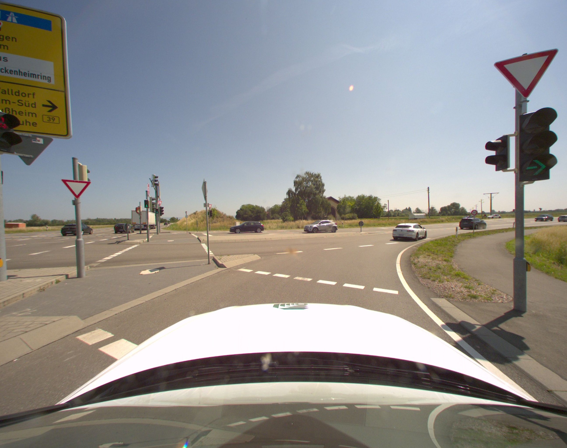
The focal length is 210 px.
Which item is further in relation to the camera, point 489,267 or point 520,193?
point 489,267

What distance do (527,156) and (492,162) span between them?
49cm

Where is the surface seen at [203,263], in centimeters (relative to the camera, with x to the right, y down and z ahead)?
(-313, 149, 792)

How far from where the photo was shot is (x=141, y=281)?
555 centimetres

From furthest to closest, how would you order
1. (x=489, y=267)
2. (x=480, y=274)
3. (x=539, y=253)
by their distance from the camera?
1. (x=539, y=253)
2. (x=489, y=267)
3. (x=480, y=274)

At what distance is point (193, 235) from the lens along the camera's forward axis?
22.9 meters

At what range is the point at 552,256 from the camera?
10560mm

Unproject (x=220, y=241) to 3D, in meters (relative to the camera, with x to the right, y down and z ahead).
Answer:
(-5.08, 1.42, 16.14)

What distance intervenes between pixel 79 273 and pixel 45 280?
4.30 ft

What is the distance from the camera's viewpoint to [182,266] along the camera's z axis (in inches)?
287

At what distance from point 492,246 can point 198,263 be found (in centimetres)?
1958

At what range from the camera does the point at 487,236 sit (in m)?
22.2

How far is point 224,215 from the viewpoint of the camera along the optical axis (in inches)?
2295

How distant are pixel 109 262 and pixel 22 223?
6210 cm

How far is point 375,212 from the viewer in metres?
48.4

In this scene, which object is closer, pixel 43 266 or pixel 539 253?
pixel 43 266

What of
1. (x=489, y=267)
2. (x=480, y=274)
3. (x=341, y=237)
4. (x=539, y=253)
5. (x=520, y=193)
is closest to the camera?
(x=520, y=193)

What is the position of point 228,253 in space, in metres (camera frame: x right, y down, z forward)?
(-2.92, 1.51, 10.49)

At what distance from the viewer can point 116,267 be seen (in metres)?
7.48

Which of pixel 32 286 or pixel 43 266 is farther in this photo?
pixel 43 266

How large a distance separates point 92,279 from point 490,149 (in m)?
9.87

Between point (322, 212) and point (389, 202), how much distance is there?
2059cm

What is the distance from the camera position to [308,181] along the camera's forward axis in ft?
211
